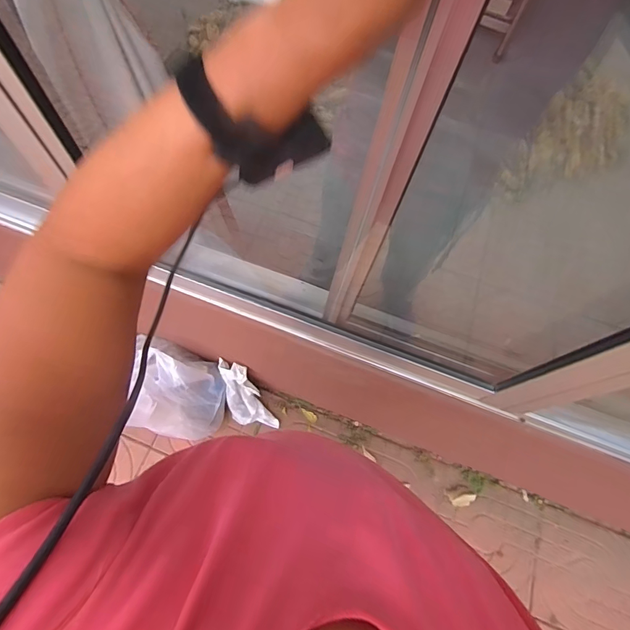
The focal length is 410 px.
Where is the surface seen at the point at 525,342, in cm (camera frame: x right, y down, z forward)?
(72.4, 8.3, 148.4)

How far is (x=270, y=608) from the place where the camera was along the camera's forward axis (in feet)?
0.669

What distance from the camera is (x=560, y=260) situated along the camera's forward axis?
5.279 feet

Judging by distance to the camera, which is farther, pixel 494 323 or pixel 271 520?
pixel 494 323

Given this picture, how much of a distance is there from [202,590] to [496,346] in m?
1.482

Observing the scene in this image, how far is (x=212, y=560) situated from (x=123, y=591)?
4.2cm

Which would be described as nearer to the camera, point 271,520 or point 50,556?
point 50,556

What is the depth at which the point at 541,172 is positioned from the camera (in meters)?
1.750

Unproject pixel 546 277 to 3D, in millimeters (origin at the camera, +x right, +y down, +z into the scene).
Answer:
(864, -153, 1585)

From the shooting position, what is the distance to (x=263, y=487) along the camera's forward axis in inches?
10.75

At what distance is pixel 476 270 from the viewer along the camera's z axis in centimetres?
160.4

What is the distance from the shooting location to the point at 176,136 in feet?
0.749

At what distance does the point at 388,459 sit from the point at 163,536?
1244 millimetres

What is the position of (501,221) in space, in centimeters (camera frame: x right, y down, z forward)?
(77.1, -40.0, 171.1)

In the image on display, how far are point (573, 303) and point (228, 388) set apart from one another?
122.7 centimetres

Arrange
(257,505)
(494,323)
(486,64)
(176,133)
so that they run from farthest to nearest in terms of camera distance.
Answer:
1. (486,64)
2. (494,323)
3. (257,505)
4. (176,133)

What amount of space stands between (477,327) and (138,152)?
148.0 cm

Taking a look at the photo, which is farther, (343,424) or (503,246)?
(503,246)

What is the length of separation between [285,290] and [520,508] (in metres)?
0.967

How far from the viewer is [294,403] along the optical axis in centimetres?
136.9

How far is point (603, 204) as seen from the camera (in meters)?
1.759

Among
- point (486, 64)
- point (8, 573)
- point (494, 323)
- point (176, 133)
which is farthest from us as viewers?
point (486, 64)

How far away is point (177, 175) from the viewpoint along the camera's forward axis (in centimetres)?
23.8
